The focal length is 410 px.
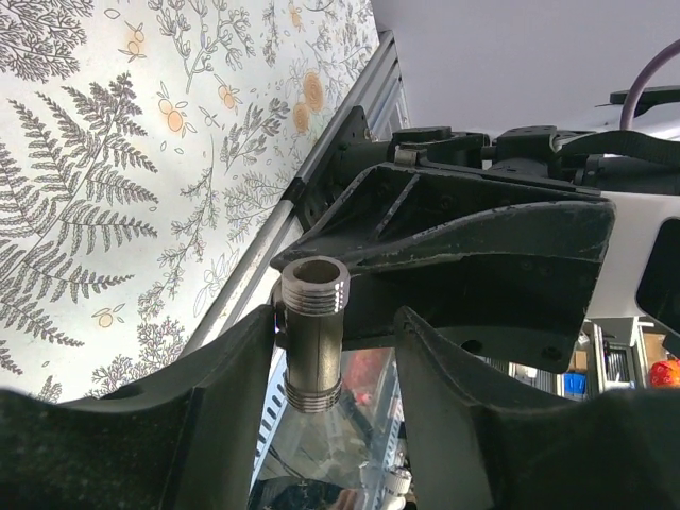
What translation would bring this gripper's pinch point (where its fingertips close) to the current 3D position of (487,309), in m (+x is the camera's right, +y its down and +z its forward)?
(0.066, 0.002, 0.027)

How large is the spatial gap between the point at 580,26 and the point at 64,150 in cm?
65.3

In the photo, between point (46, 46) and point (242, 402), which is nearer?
point (242, 402)

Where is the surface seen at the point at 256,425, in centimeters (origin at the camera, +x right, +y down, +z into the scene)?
(-2.5, 4.8, 11.8)

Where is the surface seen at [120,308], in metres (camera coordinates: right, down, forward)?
(-0.120, 0.026, 0.221)

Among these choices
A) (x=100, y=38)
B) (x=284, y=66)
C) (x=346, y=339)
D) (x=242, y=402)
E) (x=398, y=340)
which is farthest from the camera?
(x=284, y=66)

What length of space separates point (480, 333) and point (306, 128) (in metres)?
0.295

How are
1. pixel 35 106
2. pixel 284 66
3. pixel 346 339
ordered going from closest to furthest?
1. pixel 346 339
2. pixel 35 106
3. pixel 284 66

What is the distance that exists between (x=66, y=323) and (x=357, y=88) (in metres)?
0.431

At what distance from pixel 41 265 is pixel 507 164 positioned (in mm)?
254

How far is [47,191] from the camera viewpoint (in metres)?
0.186

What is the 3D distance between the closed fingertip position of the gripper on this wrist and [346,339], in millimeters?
15

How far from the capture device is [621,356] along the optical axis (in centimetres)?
274.6

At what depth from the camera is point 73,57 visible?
0.641 ft

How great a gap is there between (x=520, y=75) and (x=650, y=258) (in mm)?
576

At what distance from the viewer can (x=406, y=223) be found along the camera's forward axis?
0.172 meters

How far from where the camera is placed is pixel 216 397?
0.080 metres

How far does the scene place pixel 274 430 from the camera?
0.358 metres

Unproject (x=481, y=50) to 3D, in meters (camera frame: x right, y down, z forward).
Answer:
(0.213, -0.321, 0.625)

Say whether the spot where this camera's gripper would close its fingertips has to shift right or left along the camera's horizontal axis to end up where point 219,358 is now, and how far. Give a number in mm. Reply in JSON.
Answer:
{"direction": "left", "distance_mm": 24}

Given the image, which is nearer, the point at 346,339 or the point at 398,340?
the point at 398,340

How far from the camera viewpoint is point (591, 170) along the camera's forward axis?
0.224 m

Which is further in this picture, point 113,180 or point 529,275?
point 113,180

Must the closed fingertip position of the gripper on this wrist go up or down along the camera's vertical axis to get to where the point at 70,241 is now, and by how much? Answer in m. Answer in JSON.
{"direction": "up", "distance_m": 0.028}

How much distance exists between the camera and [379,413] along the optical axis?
632 millimetres

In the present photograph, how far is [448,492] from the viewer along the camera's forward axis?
7.6 centimetres

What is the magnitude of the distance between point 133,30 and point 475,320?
0.765 feet
